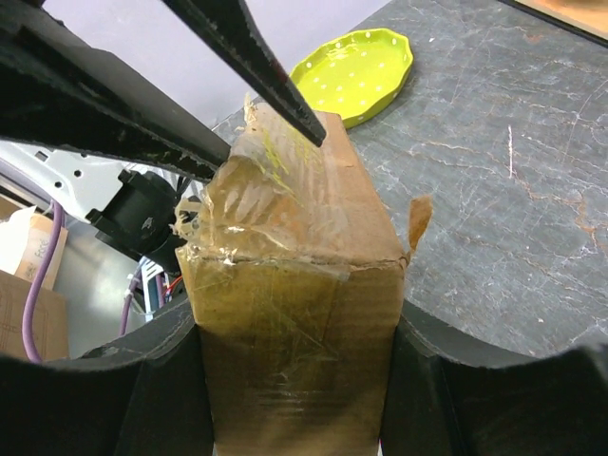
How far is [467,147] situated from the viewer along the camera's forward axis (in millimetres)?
388

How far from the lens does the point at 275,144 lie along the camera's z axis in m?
0.132

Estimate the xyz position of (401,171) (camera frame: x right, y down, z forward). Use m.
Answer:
(0.110, -0.064, 0.412)

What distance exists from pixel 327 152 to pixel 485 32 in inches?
17.73

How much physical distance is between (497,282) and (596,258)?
0.236ft

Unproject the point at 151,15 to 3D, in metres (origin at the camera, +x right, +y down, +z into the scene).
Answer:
(-0.229, -0.323, 0.558)

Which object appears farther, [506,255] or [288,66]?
[288,66]

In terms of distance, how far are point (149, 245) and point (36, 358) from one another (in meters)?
0.143

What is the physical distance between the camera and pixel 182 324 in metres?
0.097

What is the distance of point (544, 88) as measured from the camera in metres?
0.384

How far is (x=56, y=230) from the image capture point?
0.349 metres

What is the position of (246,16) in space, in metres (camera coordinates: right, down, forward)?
(-0.011, -0.043, 0.075)

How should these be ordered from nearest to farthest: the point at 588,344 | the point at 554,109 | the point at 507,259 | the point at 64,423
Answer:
the point at 64,423
the point at 588,344
the point at 507,259
the point at 554,109

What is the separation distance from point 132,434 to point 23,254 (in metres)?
0.621

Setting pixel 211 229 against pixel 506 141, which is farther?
pixel 506 141

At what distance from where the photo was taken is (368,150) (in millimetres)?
449

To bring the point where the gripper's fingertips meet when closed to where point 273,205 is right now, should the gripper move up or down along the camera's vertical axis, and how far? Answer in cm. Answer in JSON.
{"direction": "up", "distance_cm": 2.7}

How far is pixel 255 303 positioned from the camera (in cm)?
8.9

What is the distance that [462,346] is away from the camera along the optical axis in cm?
8.1

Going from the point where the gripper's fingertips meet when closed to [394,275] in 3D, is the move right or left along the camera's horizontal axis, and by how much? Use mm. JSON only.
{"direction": "right", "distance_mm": 23}

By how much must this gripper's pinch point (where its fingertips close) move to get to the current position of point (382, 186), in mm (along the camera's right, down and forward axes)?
(91, -67, 263)

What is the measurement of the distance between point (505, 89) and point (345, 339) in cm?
42.0

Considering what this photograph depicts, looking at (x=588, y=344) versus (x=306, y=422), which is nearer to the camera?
(x=306, y=422)

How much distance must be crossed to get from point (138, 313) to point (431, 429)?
18.50 inches

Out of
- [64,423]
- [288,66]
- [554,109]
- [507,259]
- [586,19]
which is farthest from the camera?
[288,66]

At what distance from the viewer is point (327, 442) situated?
0.110m

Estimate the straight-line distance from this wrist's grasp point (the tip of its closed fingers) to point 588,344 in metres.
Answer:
0.239
